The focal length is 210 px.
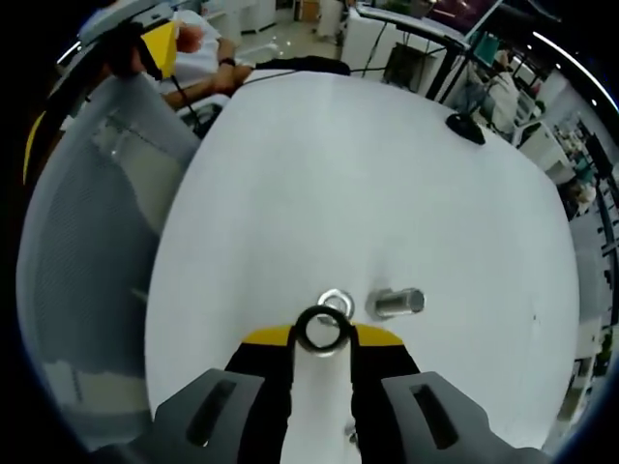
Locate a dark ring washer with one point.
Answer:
(321, 331)

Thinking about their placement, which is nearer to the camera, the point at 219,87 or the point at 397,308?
the point at 397,308

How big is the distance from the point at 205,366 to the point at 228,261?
0.111 m

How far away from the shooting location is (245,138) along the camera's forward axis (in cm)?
24.4

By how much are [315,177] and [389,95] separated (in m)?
0.274

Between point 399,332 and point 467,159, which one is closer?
point 399,332

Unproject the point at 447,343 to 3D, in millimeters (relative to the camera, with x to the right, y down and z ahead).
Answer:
(146, 120, 172)

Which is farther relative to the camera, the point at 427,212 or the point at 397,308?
the point at 427,212

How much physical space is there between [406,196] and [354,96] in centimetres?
21.9

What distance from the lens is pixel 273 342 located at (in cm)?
8.7

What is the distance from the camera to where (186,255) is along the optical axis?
18.4 centimetres

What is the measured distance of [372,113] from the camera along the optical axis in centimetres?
28.6

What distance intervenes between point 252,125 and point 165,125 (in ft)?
0.419

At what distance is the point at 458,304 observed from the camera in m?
0.189

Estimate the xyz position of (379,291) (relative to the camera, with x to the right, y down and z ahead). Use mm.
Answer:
(61, 54, 189)

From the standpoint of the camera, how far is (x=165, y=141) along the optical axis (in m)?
0.194

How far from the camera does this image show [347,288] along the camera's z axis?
188 mm

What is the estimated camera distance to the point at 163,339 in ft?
0.490

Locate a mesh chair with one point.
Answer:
(87, 223)

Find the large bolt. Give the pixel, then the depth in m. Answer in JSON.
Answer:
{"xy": [397, 303], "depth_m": 0.133}
